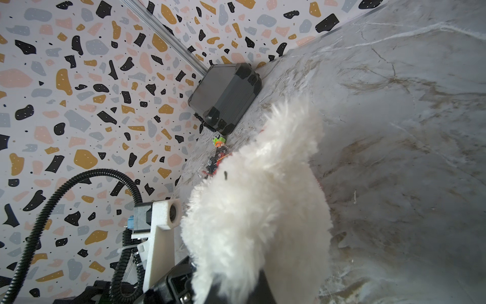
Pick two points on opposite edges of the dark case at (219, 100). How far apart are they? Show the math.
True size ~ 20.8 cm
Edge pixels: (205, 122), (245, 63)
Apparent size = sqrt((245 - 205)**2 + (122 - 63)**2) = 71 px
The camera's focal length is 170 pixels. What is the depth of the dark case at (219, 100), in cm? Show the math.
Distance from the camera = focal length * true size / apparent size = 170 * 20.8 / 71 = 49.8 cm
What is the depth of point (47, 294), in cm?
52.4
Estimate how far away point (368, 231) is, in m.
0.22
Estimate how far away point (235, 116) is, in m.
0.55
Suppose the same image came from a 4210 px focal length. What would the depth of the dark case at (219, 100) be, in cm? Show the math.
Distance from the camera = focal length * true size / apparent size = 4210 * 20.8 / 71 = 1233.4 cm
